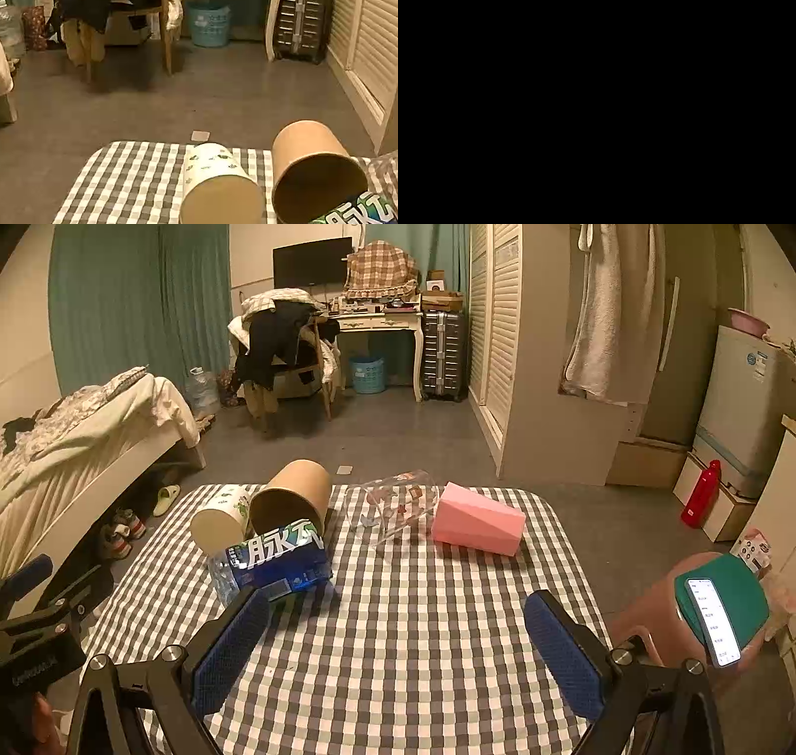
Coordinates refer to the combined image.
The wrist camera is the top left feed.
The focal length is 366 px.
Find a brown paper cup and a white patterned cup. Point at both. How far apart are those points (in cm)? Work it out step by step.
Brown paper cup: pixel (315, 172), depth ≈ 33.9 cm
White patterned cup: pixel (220, 196), depth ≈ 29.6 cm
Offset across the image ≈ 9.6 cm
Depth offset = 33.9 − 29.6 = 4.3 cm
Total distance = √(offset across the image² + depth offset²) = √(9.6² + 4.3²) = 10.5 cm
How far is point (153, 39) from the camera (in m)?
2.52
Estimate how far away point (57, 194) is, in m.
1.17
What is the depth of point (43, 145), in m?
1.42
